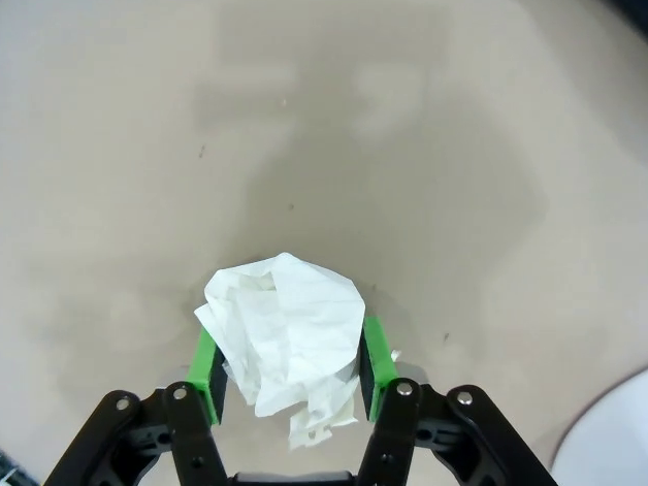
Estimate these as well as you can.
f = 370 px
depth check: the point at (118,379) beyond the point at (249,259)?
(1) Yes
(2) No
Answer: (1) Yes
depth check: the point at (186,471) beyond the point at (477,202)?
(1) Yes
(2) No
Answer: (2) No
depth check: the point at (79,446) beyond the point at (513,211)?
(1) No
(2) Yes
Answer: (1) No
